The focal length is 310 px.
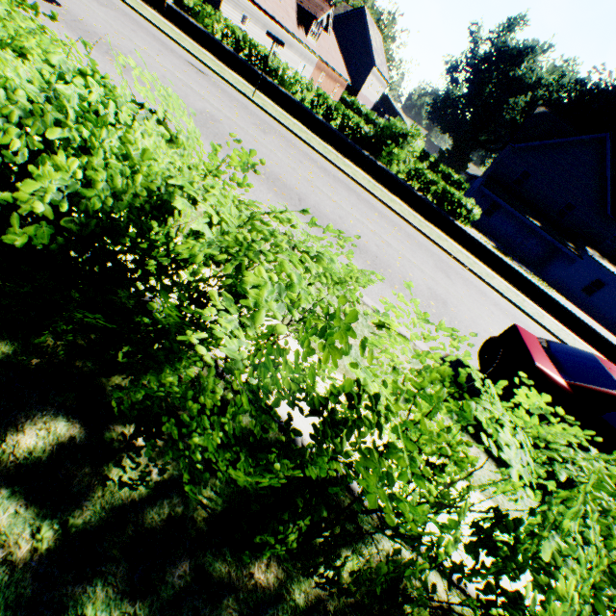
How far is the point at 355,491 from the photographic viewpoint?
270 cm

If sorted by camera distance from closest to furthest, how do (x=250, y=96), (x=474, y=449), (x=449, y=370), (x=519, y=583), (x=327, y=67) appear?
(x=449, y=370) → (x=519, y=583) → (x=474, y=449) → (x=250, y=96) → (x=327, y=67)

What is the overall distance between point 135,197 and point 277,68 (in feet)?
64.8

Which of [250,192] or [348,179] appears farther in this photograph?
[348,179]

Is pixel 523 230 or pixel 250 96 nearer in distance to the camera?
pixel 250 96

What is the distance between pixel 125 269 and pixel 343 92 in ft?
168

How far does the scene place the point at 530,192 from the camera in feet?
96.8

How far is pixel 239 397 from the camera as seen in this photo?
1538 millimetres

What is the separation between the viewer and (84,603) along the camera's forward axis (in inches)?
61.5

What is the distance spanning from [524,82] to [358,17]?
3490 centimetres

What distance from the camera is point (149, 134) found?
1.61 meters

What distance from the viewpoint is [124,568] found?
1.72m

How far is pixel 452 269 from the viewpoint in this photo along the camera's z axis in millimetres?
11219

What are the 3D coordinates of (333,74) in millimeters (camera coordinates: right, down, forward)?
(2979, -27258, 35969)

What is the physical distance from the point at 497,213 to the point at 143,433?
37071mm

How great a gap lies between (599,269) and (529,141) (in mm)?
12664

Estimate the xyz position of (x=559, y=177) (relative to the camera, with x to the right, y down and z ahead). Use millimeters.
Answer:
(23098, -11969, 28266)

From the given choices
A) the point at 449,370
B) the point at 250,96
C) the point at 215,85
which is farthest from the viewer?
the point at 250,96

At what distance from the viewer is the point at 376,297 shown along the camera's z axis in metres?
6.05

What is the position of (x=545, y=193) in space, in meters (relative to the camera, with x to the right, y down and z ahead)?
(22.41, -10.77, 29.09)

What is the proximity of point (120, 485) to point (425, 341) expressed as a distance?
6.58 feet

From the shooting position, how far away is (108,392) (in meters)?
2.31
